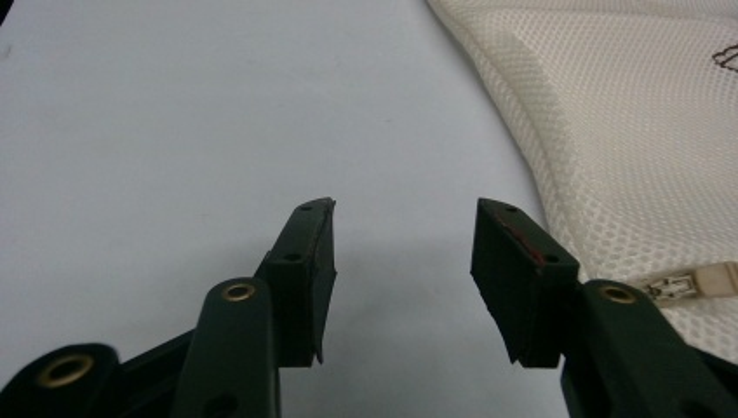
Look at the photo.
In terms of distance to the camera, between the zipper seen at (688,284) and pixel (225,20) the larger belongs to pixel (225,20).
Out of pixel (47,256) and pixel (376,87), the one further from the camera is pixel (376,87).
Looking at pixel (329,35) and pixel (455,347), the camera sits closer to pixel (455,347).
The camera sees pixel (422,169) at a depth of 17 centimeters.
